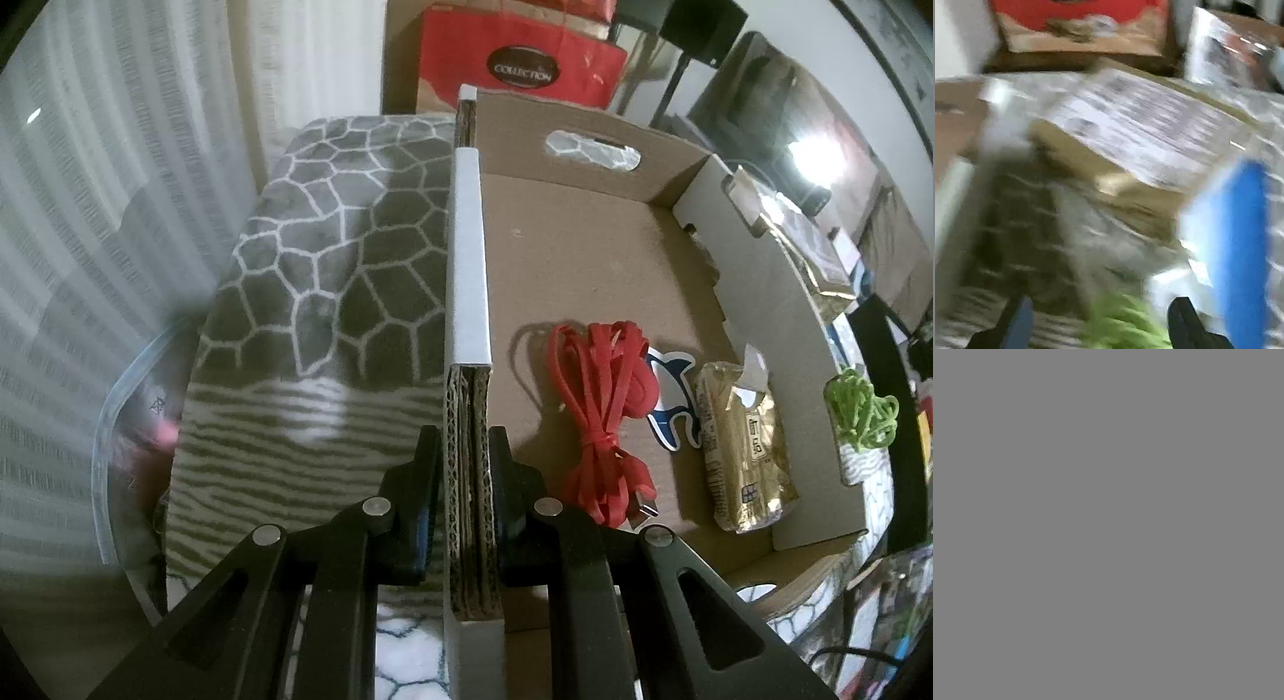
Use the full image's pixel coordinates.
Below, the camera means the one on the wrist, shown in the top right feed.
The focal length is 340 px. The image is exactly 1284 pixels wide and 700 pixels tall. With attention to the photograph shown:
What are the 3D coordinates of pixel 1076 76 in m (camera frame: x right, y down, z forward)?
(-0.033, -0.102, 0.345)

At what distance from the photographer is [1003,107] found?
262 mm

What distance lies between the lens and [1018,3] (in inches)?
23.50

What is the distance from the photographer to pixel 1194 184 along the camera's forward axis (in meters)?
0.192

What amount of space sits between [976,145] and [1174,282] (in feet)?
0.548

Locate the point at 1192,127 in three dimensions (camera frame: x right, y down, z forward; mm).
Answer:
(55, -32, 224)

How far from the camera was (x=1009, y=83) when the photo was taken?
351 mm

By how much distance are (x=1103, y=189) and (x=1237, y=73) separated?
0.492 meters

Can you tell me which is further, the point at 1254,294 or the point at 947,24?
the point at 947,24

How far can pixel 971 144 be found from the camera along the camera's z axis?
0.773 ft

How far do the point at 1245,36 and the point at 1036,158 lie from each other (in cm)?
56.6

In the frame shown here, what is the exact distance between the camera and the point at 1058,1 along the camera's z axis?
58.6cm

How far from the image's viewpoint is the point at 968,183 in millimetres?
225

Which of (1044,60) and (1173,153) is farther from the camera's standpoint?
(1044,60)

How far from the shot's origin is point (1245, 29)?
25.06 inches

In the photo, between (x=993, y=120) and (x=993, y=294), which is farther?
(x=993, y=120)

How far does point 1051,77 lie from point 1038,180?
130mm

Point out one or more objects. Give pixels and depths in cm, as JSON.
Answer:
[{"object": "flat labelled package", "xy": [1148, 133], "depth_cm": 23.0}]
